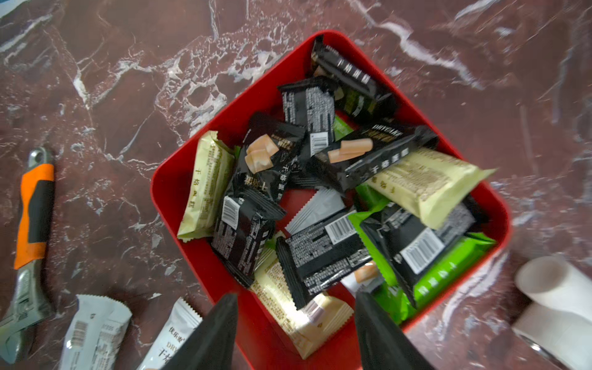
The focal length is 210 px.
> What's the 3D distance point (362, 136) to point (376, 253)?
A string stretched from point (362, 136) to point (376, 253) would measure 79 mm.
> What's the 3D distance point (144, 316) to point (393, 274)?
A string stretched from point (144, 316) to point (393, 274) would measure 231 mm.
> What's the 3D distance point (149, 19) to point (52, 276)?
A string stretched from point (149, 19) to point (52, 276) would measure 290 mm.
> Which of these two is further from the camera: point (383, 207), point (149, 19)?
Depth comparison of point (383, 207) and point (149, 19): the farther is point (149, 19).
